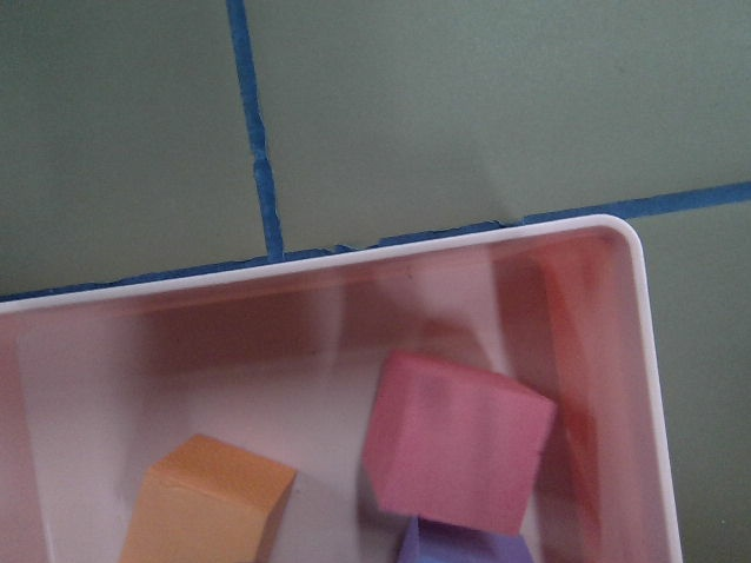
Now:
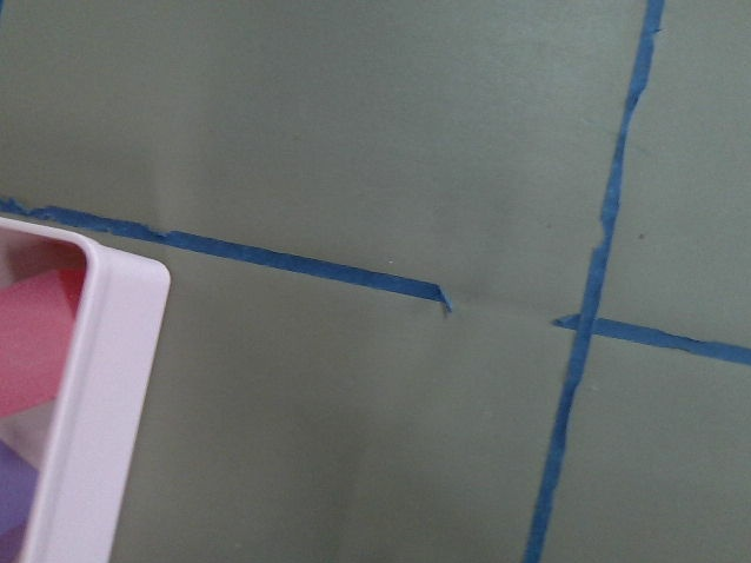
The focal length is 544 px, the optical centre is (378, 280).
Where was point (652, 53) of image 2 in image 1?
out of view
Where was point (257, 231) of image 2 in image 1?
[618, 184]
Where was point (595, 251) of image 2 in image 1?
out of view
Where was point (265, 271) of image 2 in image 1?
[643, 223]
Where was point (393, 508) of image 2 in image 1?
out of view
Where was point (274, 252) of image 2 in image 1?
[645, 200]
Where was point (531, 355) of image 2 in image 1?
out of view
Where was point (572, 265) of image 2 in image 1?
out of view
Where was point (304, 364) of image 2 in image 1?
[722, 307]
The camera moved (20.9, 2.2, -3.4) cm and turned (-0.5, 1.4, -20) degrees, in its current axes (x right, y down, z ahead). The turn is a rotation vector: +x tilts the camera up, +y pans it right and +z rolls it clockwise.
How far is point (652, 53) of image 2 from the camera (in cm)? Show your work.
In image 1: out of view, so can't triangulate
Estimated depth ≈ 32.8 cm
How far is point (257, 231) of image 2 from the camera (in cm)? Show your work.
In image 1: (618, 184)
Lens distortion: small
Corrected for the turn = (618, 184) rotated by (0.5, -1.4, 20) degrees = (622, 265)
Shift in x = 622 − 257 = 365 px
Pixels from centre = 622 − 378 = 244 px
Depth = (focal length × move right − pixels from centre × move ahead) ÷ shift = (544 × 20.9 − 244 × (-3.4)) ÷ 365 = (11369.6 − (-829.6)) ÷ 365 = 12199.2 ÷ 365 = 33.4 cm
